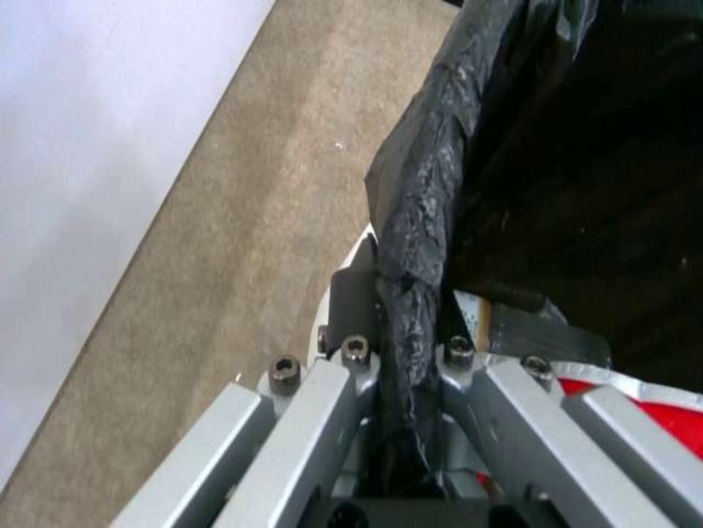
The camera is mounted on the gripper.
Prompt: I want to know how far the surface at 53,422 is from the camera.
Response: Approximately 41.8 cm

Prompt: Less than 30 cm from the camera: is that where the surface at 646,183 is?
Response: Yes

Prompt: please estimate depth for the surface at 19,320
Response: Approximately 34.2 cm

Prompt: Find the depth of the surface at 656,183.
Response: Approximately 18.2 cm

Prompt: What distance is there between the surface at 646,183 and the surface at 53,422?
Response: Approximately 58.3 cm

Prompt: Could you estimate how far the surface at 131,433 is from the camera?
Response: Approximately 43.0 cm

